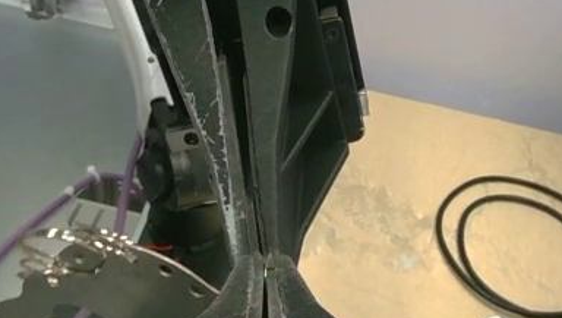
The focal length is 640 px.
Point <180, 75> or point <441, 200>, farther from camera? point <441, 200>
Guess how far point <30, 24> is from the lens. roughly 0.73 m
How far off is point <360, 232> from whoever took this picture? roughly 0.60 m
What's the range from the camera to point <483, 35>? roughly 0.70 m
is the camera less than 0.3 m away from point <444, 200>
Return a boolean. false
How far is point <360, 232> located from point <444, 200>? roughly 0.10 m
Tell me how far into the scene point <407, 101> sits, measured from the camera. roughly 0.74 m
